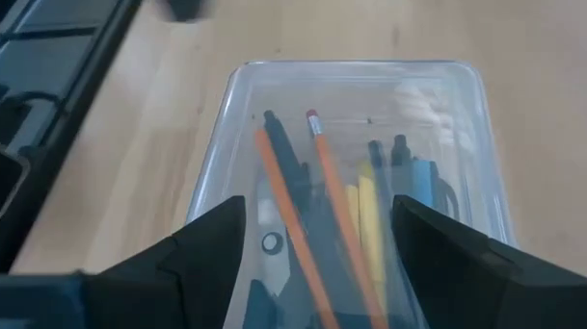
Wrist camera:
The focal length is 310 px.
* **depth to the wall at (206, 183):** 16.2 cm.
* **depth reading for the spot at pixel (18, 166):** 18.2 cm.
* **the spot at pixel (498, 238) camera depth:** 13.4 cm.
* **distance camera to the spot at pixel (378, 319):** 12.4 cm.
